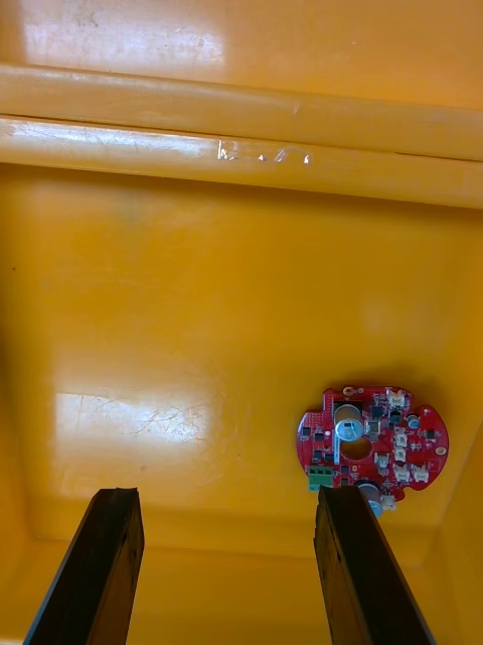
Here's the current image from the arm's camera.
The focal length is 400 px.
Looking from the camera, how much further away is point (132, 178) than point (262, 172)? (Unit: cm) Digits only.
=> 6.0
Find the depth of point (452, 382). (Unit: cm) Digits only.
=> 24.0
Checking: how far is point (63, 123) from my camera right now? (Unit: cm) Digits only.
=> 13.4
Camera-to-point (225, 111) range? (Unit: cm) Digits only.
=> 13.2
